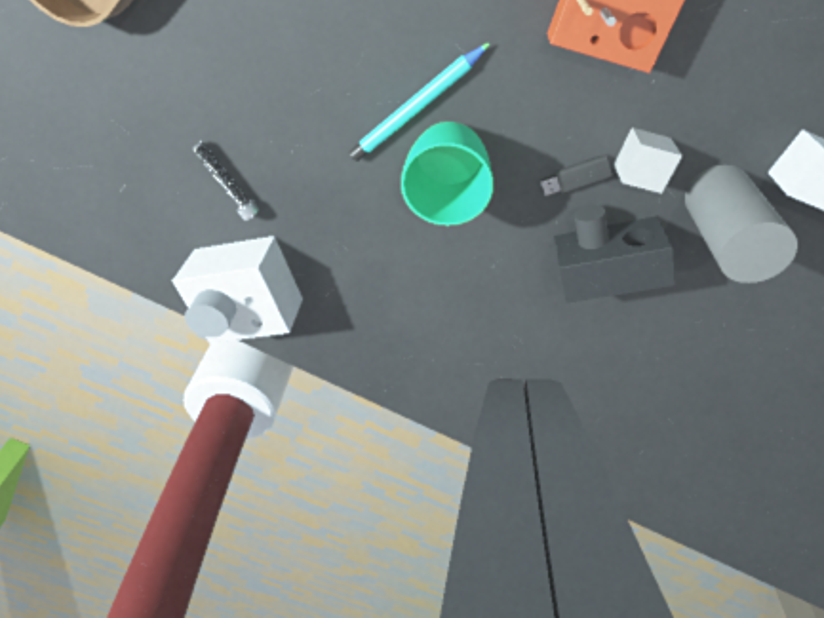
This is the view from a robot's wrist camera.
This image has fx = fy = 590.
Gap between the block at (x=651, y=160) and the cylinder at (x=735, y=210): 29mm
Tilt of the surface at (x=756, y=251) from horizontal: 0°
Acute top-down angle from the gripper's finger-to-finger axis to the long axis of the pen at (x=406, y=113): 41°
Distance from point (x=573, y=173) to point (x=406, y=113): 127mm
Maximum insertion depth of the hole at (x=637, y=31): 7mm
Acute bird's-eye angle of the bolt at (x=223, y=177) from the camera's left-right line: 61°
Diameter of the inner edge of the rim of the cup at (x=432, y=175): 57mm
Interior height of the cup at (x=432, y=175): 47mm
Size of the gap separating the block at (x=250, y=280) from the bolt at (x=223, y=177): 25mm
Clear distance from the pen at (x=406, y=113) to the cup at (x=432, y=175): 13mm
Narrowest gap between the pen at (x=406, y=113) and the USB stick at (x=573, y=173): 96mm
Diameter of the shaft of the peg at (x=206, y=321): 33mm
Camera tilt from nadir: 40°
